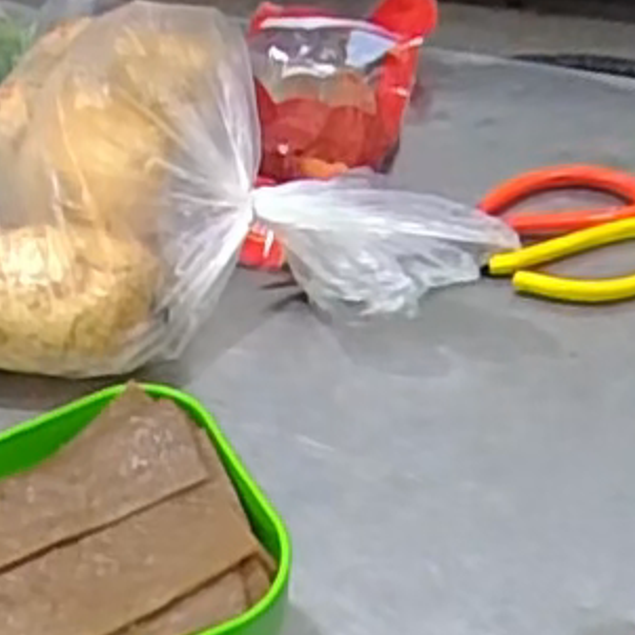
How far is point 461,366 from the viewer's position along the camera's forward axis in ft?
2.09

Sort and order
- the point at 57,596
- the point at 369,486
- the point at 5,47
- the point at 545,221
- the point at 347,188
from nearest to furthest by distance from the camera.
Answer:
the point at 57,596 → the point at 369,486 → the point at 347,188 → the point at 545,221 → the point at 5,47

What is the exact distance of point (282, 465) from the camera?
0.59m

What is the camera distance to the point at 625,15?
2231 mm

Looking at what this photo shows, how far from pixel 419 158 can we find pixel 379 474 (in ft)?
0.78

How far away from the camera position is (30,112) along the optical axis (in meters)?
0.67

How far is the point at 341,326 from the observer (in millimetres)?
642

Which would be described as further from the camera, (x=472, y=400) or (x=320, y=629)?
(x=472, y=400)

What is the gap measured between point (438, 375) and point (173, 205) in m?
0.17

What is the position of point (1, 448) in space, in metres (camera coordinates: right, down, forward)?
(-0.124, 0.051, 0.463)

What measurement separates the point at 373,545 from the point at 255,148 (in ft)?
0.77

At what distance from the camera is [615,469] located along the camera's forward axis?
58.1cm

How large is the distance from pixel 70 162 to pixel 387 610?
277mm

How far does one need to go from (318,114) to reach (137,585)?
1.334 ft

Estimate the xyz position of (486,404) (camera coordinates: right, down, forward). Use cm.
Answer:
(8.5, 4.4, 61.6)

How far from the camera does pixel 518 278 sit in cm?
67.6

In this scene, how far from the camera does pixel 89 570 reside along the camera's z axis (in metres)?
0.43

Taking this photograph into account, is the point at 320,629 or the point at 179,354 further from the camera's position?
the point at 179,354

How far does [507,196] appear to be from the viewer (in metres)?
0.73

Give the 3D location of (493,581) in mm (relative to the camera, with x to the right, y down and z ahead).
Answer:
(78, 117, 540)

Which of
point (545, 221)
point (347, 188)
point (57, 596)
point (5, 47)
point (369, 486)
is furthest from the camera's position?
point (5, 47)

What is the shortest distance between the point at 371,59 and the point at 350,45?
19 mm

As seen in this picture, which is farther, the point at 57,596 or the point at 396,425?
the point at 396,425
